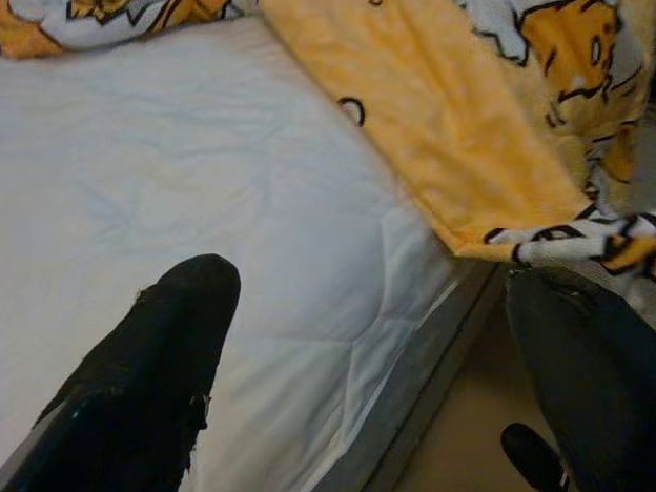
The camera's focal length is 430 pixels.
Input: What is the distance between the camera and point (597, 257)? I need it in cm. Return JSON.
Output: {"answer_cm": 28.4}
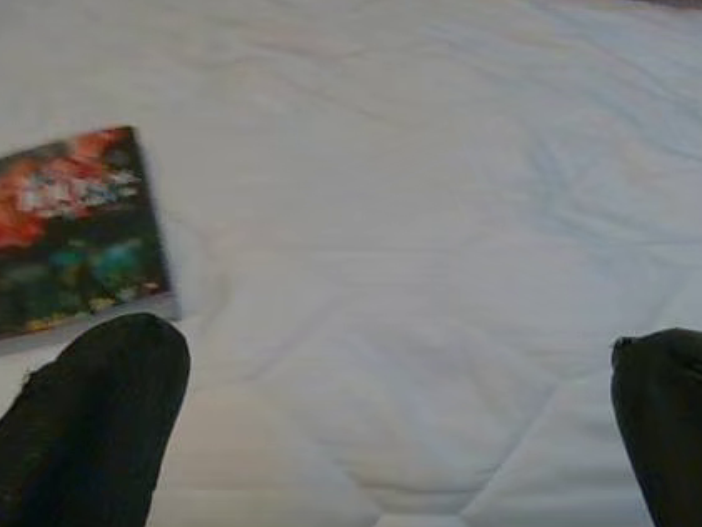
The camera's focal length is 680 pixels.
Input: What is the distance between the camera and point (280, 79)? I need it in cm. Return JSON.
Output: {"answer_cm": 62.0}
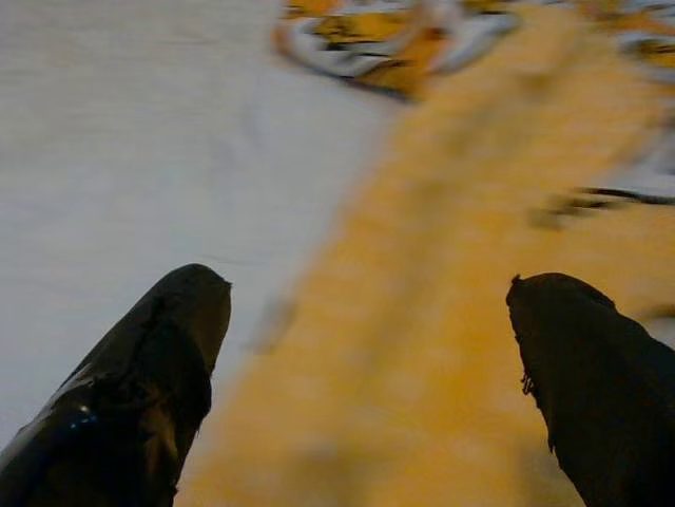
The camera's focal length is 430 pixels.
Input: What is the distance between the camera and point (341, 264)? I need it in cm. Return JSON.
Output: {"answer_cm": 22.9}
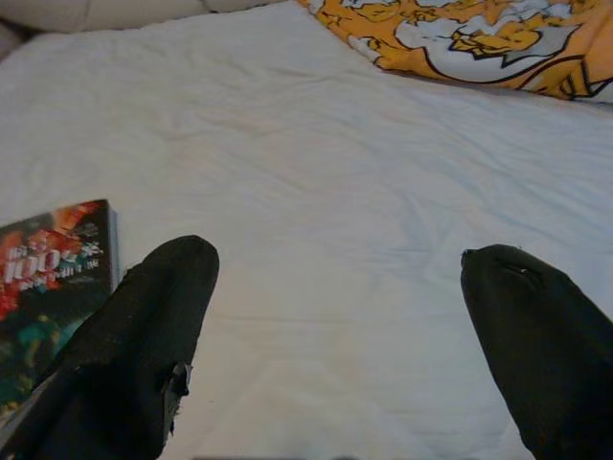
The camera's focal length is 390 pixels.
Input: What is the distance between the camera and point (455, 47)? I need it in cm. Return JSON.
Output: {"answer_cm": 55.7}
